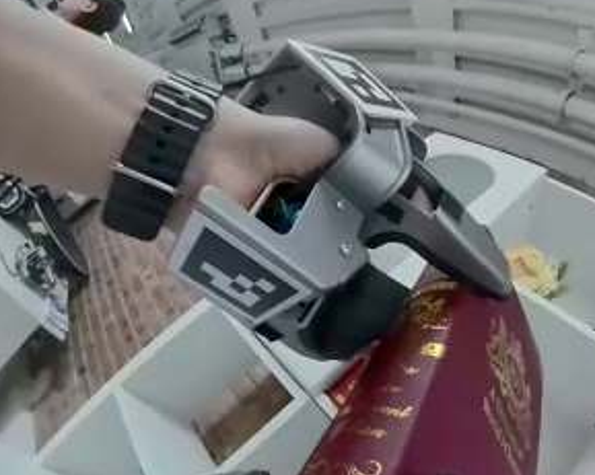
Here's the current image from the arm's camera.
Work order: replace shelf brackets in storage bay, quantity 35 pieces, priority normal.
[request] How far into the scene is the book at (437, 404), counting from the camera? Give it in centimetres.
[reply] 10.7 cm
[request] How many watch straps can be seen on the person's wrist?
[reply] Just one
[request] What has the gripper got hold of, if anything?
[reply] It is gripping a dark red book with gold decoration.
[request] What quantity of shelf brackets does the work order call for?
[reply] 35 pieces
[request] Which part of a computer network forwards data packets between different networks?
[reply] A router
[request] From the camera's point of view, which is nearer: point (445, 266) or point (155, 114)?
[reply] point (155, 114)
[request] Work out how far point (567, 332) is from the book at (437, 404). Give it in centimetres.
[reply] 38.7 cm
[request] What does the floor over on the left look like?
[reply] Reddish-brown brick
